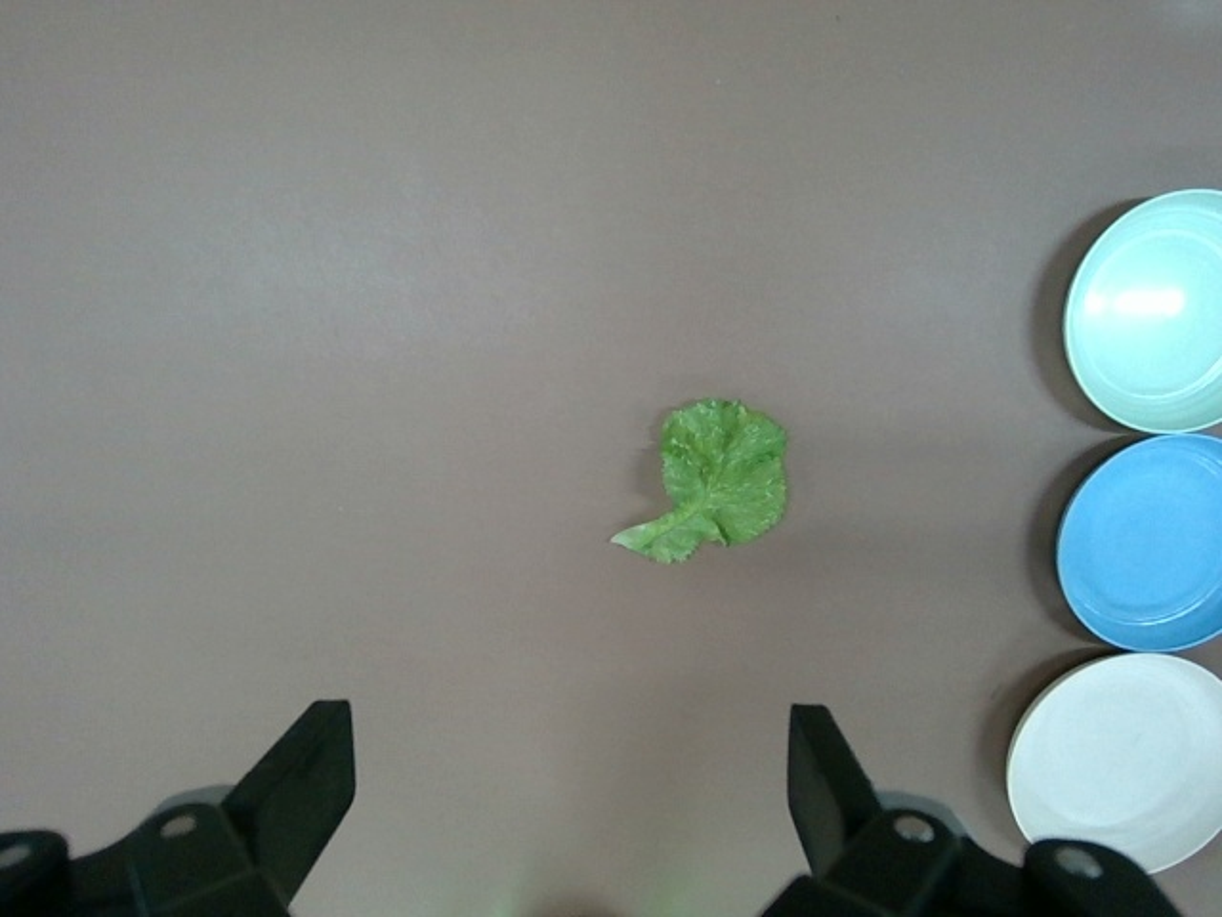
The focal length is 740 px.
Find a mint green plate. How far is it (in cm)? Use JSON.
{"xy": [1142, 310], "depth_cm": 62.2}
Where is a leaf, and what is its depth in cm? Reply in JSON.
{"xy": [722, 449], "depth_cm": 63.1}
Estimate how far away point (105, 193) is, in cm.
59.1
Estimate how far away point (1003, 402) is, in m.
0.64
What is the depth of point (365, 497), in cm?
63.9
